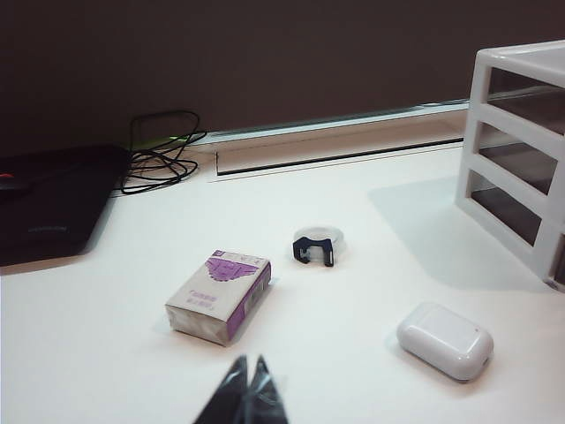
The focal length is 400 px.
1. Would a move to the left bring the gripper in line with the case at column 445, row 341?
Nope.
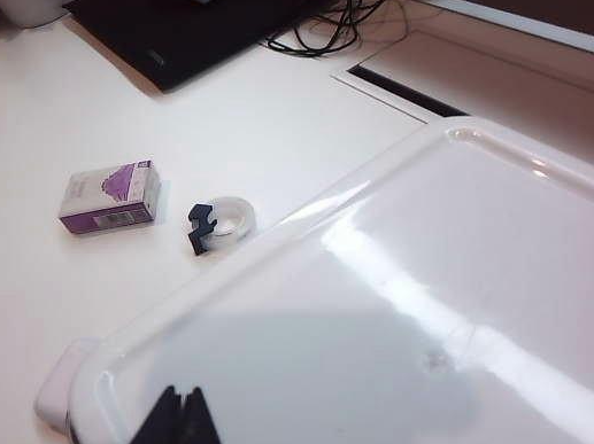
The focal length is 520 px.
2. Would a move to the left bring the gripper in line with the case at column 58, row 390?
Yep.
